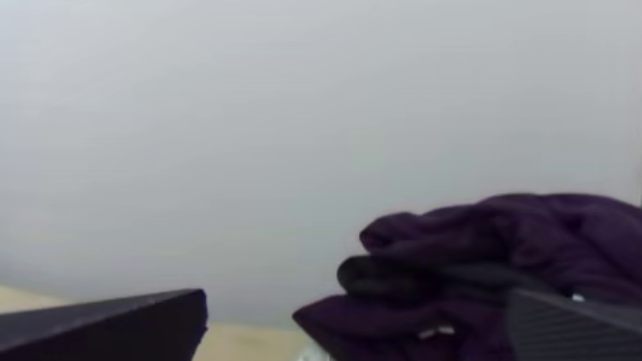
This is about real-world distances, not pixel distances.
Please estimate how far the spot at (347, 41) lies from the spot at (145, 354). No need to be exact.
roughly 22 in

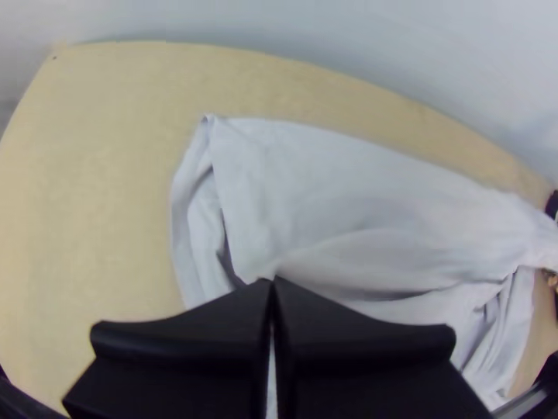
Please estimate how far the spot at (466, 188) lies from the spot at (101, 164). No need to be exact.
roughly 18 in

